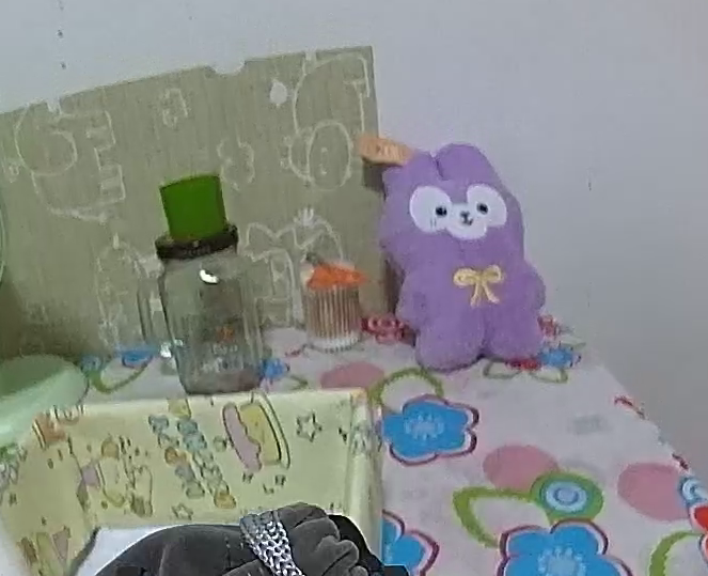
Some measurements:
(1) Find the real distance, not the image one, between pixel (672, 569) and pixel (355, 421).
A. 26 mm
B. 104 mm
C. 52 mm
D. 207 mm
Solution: D
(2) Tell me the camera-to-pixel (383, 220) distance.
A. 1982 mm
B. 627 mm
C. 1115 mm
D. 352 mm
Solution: B
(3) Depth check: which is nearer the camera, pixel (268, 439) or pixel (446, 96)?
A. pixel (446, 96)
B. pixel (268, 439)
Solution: B
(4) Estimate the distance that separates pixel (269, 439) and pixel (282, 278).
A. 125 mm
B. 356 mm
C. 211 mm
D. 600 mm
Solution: B
